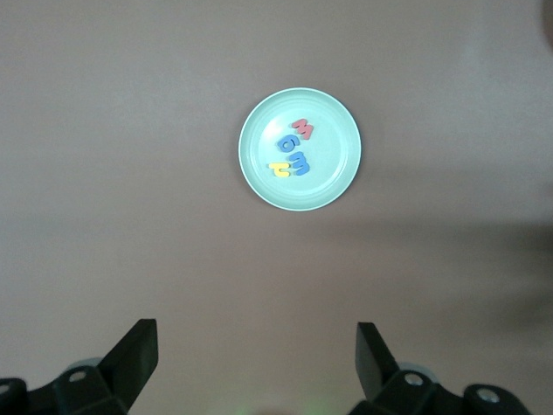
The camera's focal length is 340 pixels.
Which of the spot at pixel (247, 86) and the spot at pixel (259, 369) is at the greater distance from the camera?
A) the spot at pixel (247, 86)
B) the spot at pixel (259, 369)
B
depth of the spot at pixel (27, 238)
A) 1.159 m
B) 0.352 m
C) 0.639 m
D) 2.103 m
C
Which is farther out, the spot at pixel (480, 197) or the spot at pixel (13, 371)?
A) the spot at pixel (480, 197)
B) the spot at pixel (13, 371)
B
what is distance between the spot at pixel (480, 197) and the spot at pixel (533, 121)
A) 0.507 m
B) 0.949 m
C) 0.145 m
D) 0.271 m
C
What's the camera depth reading for the spot at pixel (533, 121)?
A) 0.795 m
B) 0.548 m
B
Estimate the distance between the camera and the spot at pixel (539, 270).
A) 0.600 m
B) 0.374 m
A
